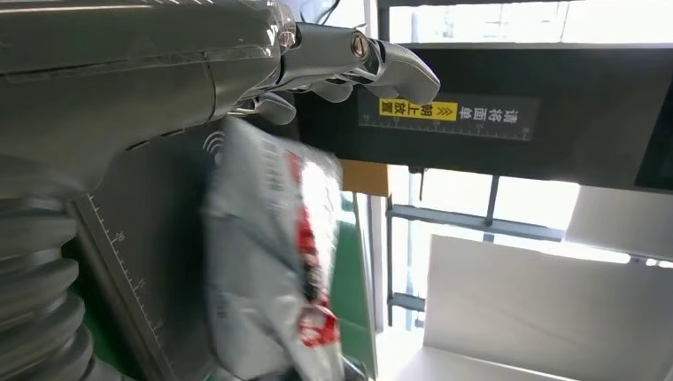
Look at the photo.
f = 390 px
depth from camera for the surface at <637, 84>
about 0.341 m

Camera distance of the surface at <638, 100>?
about 0.346 m

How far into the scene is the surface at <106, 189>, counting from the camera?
about 0.263 m

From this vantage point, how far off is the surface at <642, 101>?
about 0.345 m

